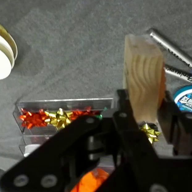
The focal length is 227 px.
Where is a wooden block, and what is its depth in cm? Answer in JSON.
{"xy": [144, 77], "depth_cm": 15.4}
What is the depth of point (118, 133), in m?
0.104
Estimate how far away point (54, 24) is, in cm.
41.1
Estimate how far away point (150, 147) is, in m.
0.093
